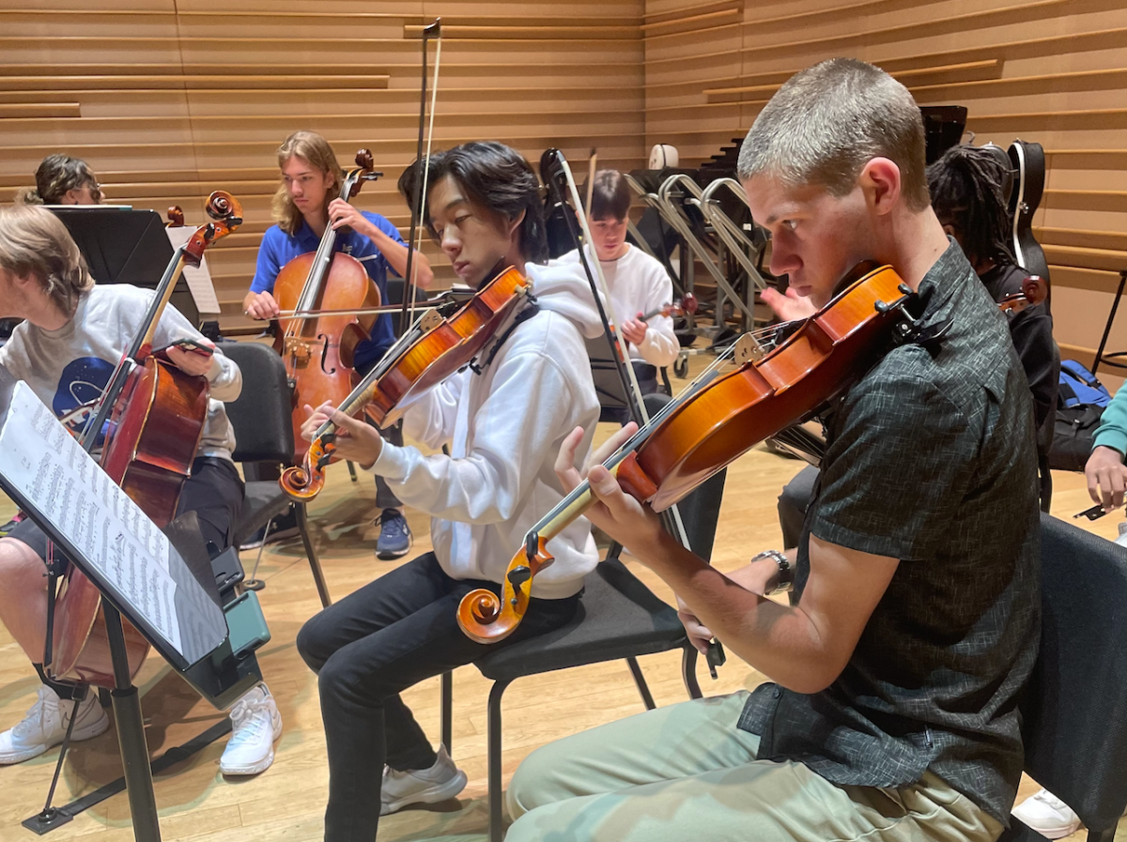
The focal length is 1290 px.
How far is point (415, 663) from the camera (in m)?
2.020
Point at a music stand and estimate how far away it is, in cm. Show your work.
Position in the image: (125, 248)
Opposite edges: (47, 205), (198, 310)
Apparent span = √((198 − 47)² + (310 − 205)²) = 184 px
Physical span ≈ 47.4 cm
Depth = focal length × physical span / apparent span = 1290 × 47.4 / 184 = 332.3 cm
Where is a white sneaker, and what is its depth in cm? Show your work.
Position in the image: (252, 733)
Opposite edges: (240, 773), (265, 684)
Apparent span = √((265 − 240)² + (773 − 684)²) = 92 px
Physical span ≈ 17.6 cm
Depth = focal length × physical span / apparent span = 1290 × 17.6 / 92 = 246.8 cm
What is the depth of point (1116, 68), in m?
3.885
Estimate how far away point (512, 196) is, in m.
2.116
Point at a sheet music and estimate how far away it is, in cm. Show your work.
Position in the image: (195, 274)
Opposite edges: (177, 227), (213, 314)
Apparent span = √((213 − 177)² + (314 − 227)²) = 94 px
Physical span ≈ 27.6 cm
Depth = focal length × physical span / apparent span = 1290 × 27.6 / 94 = 378.8 cm
